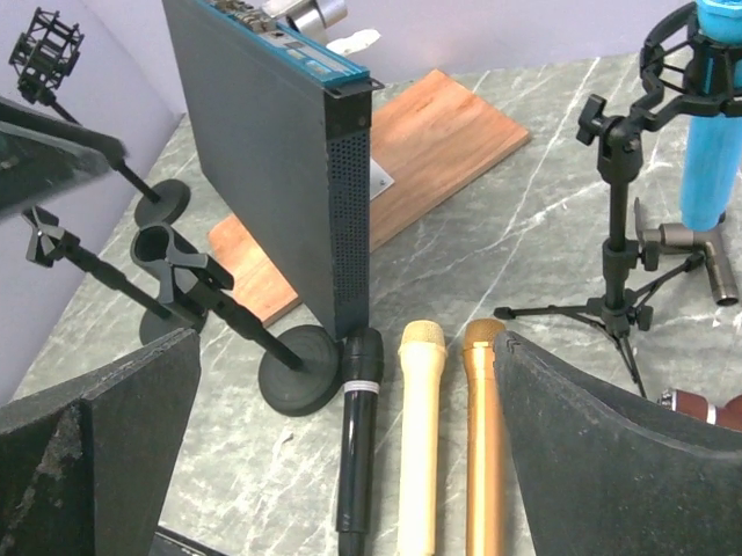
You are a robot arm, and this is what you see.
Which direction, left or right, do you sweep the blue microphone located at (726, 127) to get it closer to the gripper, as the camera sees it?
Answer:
Left
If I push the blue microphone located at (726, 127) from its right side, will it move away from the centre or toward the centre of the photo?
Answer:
Toward the centre
